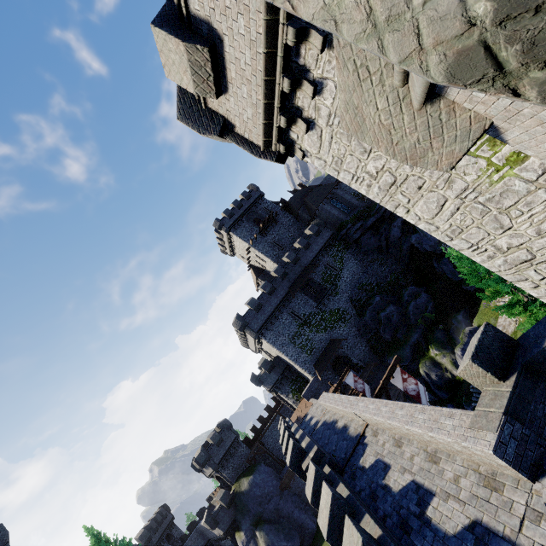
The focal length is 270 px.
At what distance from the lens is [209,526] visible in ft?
120

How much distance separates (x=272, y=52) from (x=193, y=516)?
10653cm

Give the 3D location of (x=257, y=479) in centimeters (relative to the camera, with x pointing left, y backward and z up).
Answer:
(219, -3794, -2875)

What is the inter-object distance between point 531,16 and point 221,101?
8.81 metres

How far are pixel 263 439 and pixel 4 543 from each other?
30.6 meters

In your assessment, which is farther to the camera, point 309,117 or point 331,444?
point 331,444

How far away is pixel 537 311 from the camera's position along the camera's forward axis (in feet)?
49.1

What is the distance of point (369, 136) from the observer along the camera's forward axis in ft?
14.1

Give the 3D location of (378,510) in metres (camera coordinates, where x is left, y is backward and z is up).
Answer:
(-3.91, -10.12, -8.81)

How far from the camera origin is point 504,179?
5508 millimetres

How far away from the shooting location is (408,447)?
1090 centimetres

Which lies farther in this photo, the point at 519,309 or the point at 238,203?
the point at 238,203

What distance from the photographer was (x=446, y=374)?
28.0m

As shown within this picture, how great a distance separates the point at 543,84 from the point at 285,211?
168ft

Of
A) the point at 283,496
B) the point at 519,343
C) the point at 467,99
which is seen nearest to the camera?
the point at 467,99

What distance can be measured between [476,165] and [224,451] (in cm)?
4789

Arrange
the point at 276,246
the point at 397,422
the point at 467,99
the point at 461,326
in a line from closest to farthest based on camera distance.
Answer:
the point at 467,99 < the point at 397,422 < the point at 461,326 < the point at 276,246

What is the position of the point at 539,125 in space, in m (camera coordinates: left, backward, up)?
(-2.69, -2.75, 1.48)

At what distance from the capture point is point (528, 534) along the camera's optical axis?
5.63 meters

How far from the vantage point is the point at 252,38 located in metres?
6.15

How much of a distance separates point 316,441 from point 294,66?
23.7 m

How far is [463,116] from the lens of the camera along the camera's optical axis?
334cm

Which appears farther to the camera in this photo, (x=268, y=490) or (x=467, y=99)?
(x=268, y=490)
